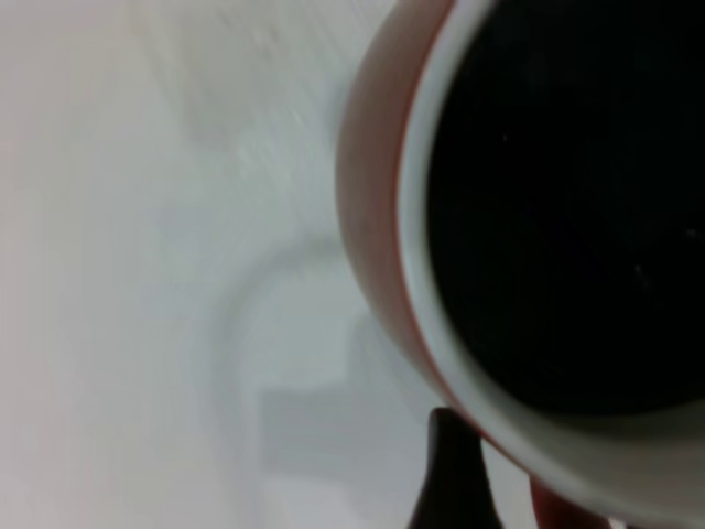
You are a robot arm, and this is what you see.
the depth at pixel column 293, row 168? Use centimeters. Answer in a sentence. Looking through the camera, pixel column 293, row 168 is about 17.5cm away.
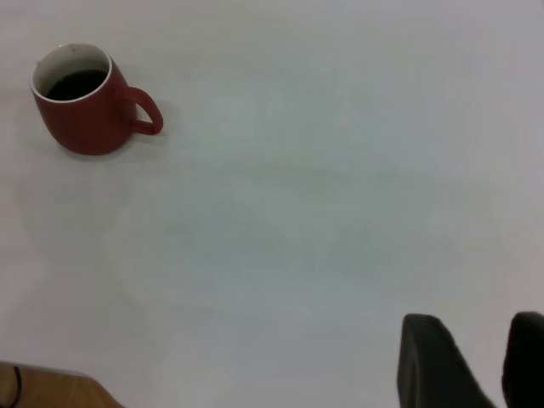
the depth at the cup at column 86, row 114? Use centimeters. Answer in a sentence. Looking through the camera, the cup at column 86, row 114 is about 51.5cm away.
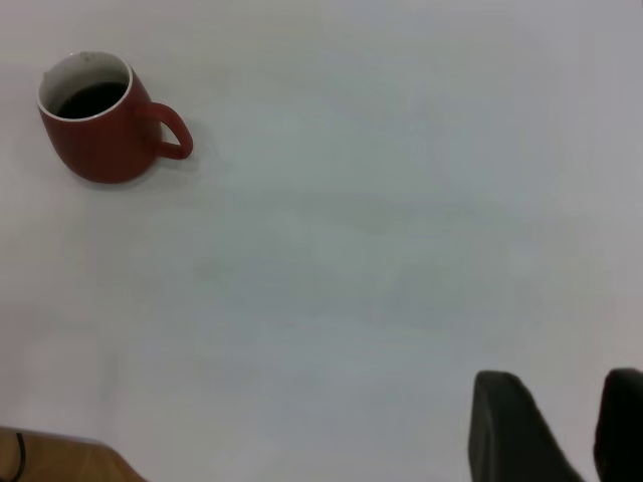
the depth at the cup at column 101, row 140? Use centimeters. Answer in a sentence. Looking through the camera, the cup at column 101, row 140 is about 52.0cm away.
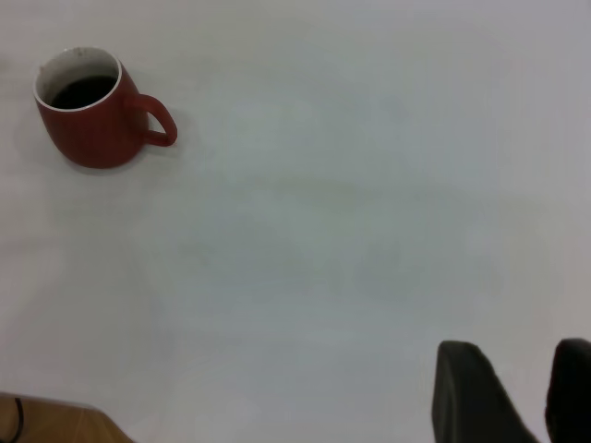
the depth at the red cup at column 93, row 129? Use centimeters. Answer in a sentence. Looking through the camera, the red cup at column 93, row 129 is about 52.1cm away.
